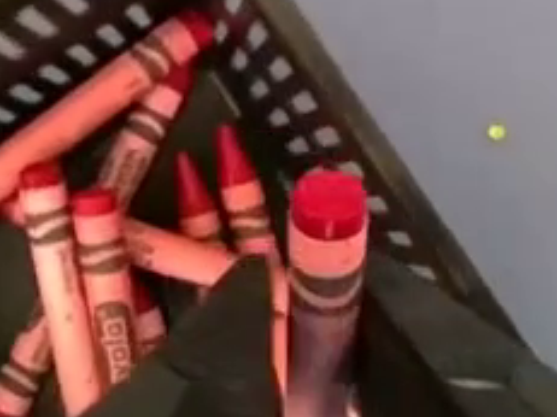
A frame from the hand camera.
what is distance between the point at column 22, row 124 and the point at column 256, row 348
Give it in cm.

I get 9.4 centimetres.

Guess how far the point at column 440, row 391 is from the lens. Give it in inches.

3.0 inches, roughly.

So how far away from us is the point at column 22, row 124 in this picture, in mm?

That's 151 millimetres.

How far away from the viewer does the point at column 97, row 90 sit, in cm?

14.4 centimetres.

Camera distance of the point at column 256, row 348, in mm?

Maybe 76 millimetres.

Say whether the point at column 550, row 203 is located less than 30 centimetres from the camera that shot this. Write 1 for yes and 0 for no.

1

